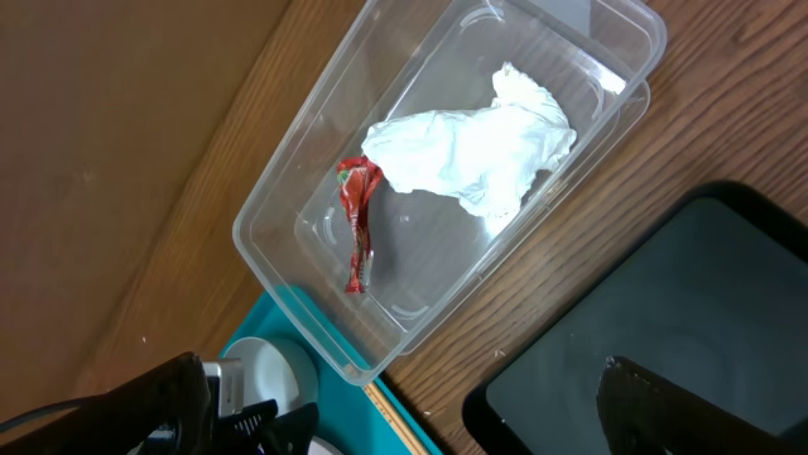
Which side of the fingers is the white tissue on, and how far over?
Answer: 5.5 centimeters to the right
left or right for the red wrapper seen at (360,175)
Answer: Left
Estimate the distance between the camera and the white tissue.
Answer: 33.6 centimeters
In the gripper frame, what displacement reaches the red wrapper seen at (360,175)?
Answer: 4.1 centimeters to the left, 4.9 centimeters down, 30.9 centimeters forward
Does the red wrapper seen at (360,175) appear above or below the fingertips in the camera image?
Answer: Above
